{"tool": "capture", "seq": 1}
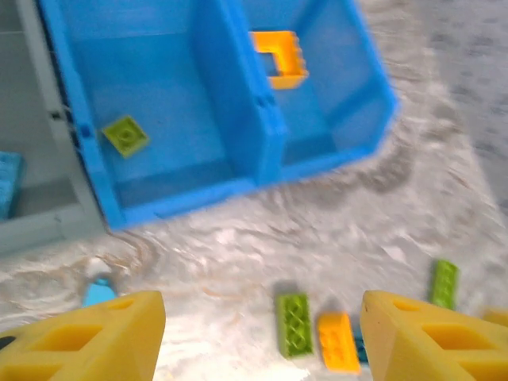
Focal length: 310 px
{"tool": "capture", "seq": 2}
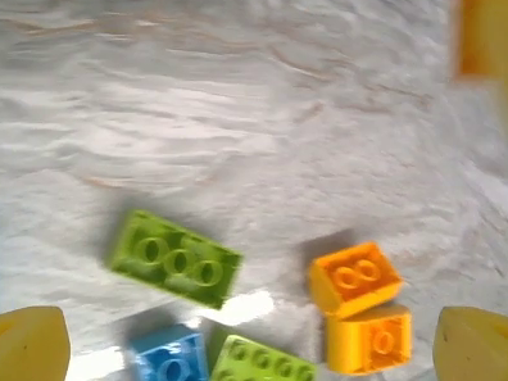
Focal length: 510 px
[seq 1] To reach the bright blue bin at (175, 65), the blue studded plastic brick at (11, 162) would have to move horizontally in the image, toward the right.
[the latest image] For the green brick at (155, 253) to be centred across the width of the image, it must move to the right.
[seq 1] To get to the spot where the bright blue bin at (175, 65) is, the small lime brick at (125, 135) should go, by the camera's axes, 3.6 centimeters to the right, 9.4 centimeters up and 5.6 centimeters forward.
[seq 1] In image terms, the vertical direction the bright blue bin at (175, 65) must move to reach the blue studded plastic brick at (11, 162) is down.
